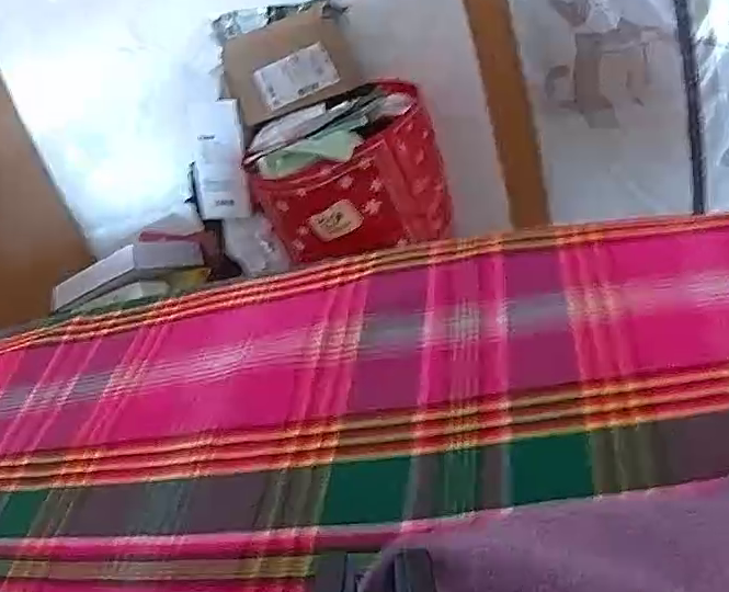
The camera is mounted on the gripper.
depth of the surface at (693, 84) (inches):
54
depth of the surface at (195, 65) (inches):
48
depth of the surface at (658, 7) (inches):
51
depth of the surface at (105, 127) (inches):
52
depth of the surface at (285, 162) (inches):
41
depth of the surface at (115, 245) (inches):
59
